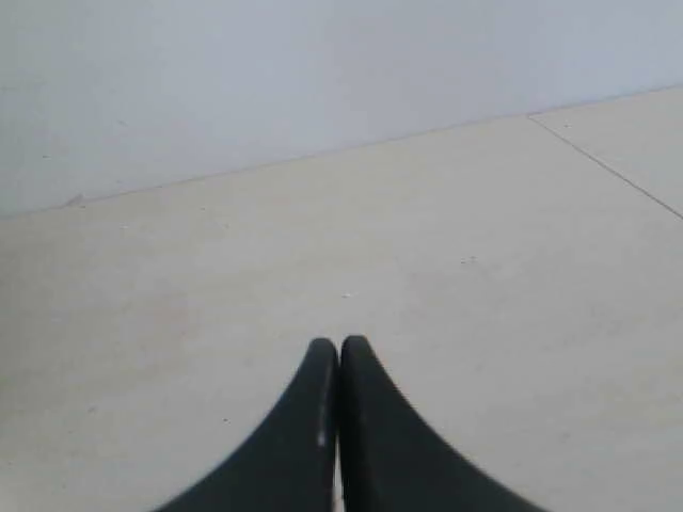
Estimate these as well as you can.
### Find the depth of the point at (429, 100). Reply in plain English.
Approximately 27.3 in.

### Find the depth of the point at (173, 92). Reply in plain English.
Approximately 24.5 in.

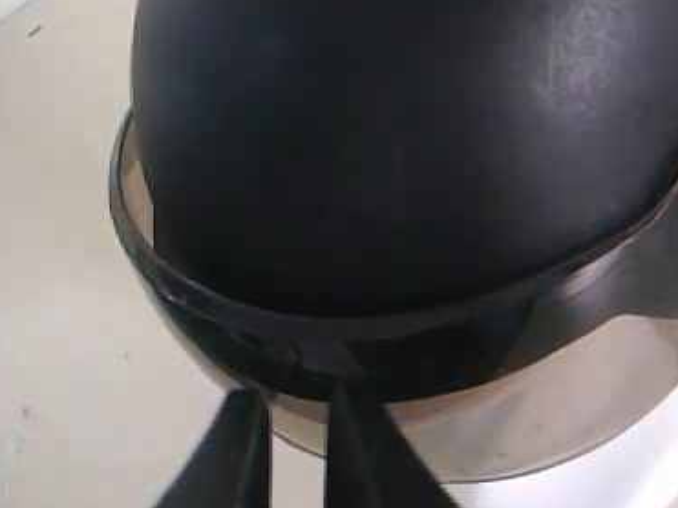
### Find the depth of the point at (536, 44). Reply in plain English.
Approximately 8.7 in.

### Find the depth of the point at (309, 105). Reply in plain English.
Approximately 9.3 in.

